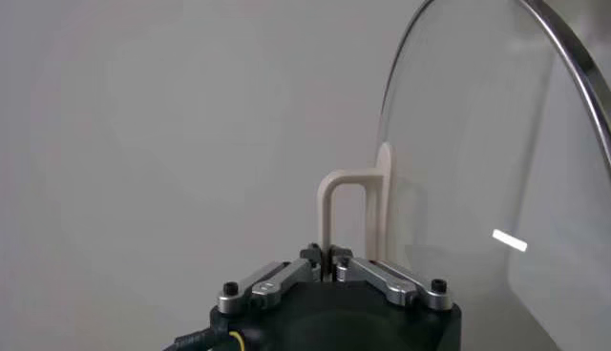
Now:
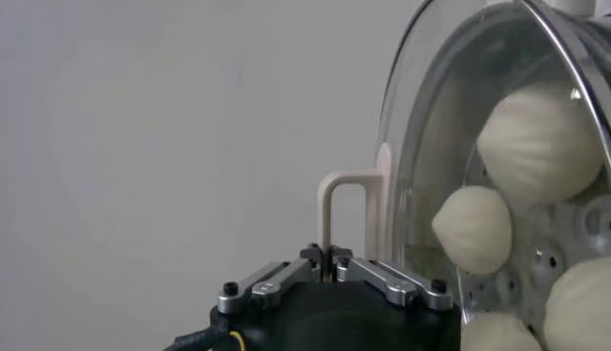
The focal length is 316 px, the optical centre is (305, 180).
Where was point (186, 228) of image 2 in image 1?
[216, 17]
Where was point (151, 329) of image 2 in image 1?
[187, 134]
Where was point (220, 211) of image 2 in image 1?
out of view
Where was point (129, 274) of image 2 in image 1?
[161, 73]
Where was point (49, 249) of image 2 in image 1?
[82, 49]
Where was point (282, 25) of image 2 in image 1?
out of view
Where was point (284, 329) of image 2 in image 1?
on the gripper
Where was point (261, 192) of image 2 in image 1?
out of view
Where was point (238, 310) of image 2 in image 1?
on the gripper
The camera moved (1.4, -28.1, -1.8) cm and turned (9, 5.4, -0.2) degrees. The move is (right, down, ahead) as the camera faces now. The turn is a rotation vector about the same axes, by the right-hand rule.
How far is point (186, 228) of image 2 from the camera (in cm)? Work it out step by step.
In image 1: (216, 17)
Lens distortion: small
With the camera's turn undone = (216, 17) rotated by (-9, -5.4, 0.2) degrees = (190, 71)
Shift in y = 71 - 228 = -157 px
Pixels from centre = 71 - 180 = -109 px
Depth = (focal length * move down - pixels from centre * move ahead) / shift = (316 * (-28.1) - (-109) * (-1.8)) / (-157) = (-8879.6 - 196.2) / (-157) = -9075.8 / (-157) = 57.8 cm
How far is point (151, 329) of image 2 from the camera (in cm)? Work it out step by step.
In image 1: (187, 134)
Lens distortion: small
With the camera's turn undone = (187, 134) rotated by (-9, -5.4, 0.2) degrees = (153, 183)
Shift in y = 183 - 329 = -146 px
Pixels from centre = 183 - 180 = 3 px
Depth = (focal length * move down - pixels from centre * move ahead) / shift = (316 * (-28.1) - 3 * (-1.8)) / (-146) = (-8879.6 - (-5.4)) / (-146) = -8874.2 / (-146) = 60.8 cm
